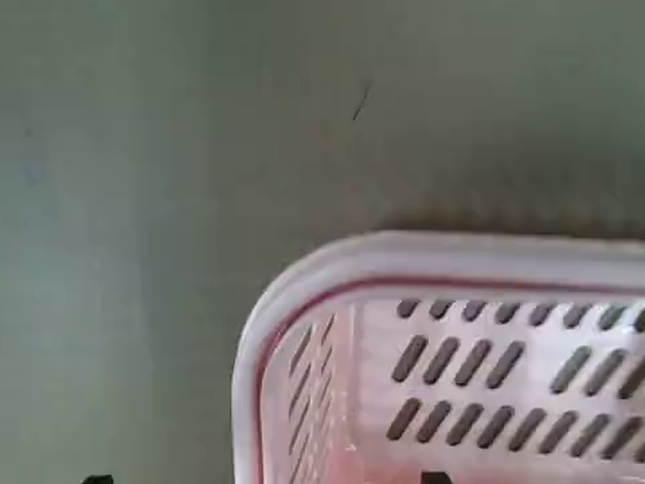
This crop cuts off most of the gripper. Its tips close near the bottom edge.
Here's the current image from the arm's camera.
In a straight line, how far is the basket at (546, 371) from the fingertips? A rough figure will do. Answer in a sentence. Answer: The gap from the gripper tips to the basket is around 8 in.
